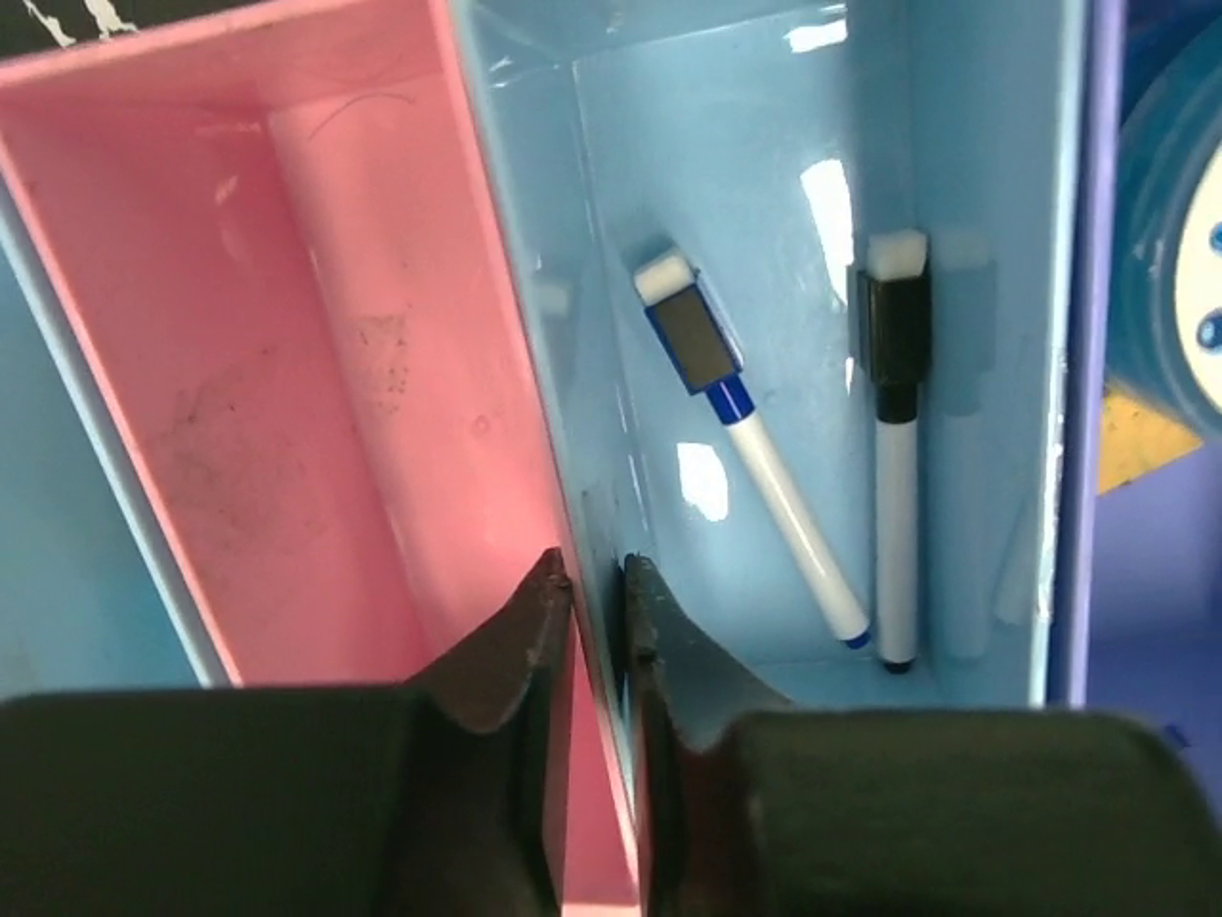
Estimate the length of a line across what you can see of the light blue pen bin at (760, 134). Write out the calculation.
Real size: about 7.5 cm
Edges: (533, 353), (1066, 353)
Apparent size = 1066 - 533 = 533 px
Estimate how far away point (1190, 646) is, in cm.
17.9
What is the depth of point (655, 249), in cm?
16.7
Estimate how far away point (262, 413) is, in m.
0.16
